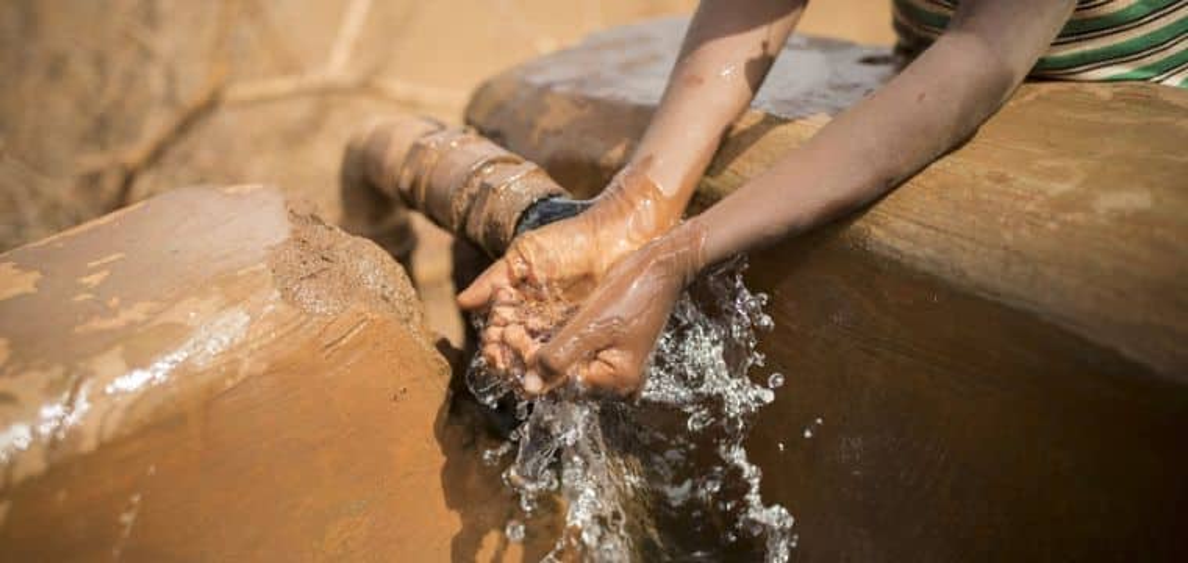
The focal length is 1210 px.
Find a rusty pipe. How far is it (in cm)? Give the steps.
Location: (446, 183)
Endpoints: (343, 161), (580, 208)
Apparent size = √((580 - 343)² + (208 - 161)²) = 242 px
Physical size ≈ 18.0 cm
Depth = focal length · physical size / apparent size = 1210 · 18.0 / 242 = 90.0 cm
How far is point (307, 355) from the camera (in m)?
0.681
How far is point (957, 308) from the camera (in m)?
0.670
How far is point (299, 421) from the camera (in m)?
0.685
